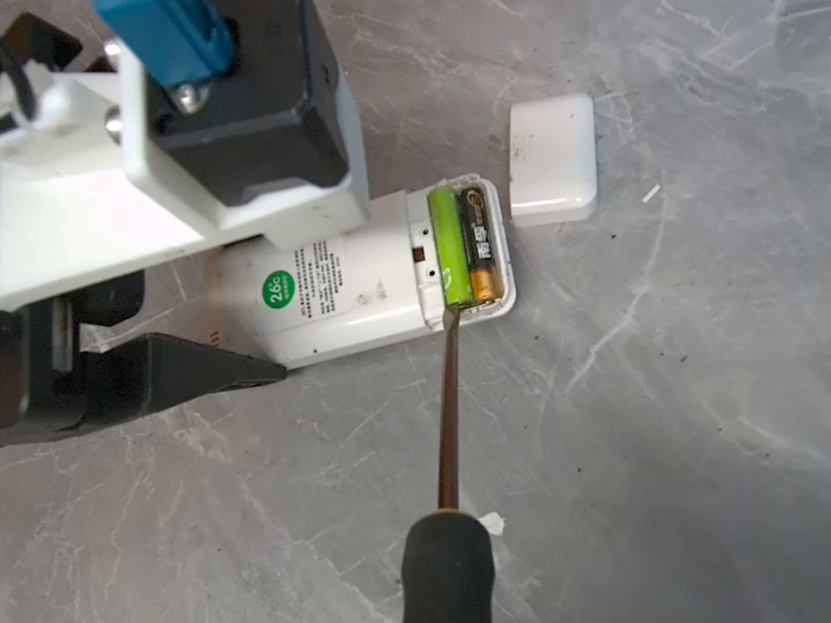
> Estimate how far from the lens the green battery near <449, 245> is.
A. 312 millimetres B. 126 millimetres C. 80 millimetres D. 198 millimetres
D
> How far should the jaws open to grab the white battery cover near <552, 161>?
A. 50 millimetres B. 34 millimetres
B
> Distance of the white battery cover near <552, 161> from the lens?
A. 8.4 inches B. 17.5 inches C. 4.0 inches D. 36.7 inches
A
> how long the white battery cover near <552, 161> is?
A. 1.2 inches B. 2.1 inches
B
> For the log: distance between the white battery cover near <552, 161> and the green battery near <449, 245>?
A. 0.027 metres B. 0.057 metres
B
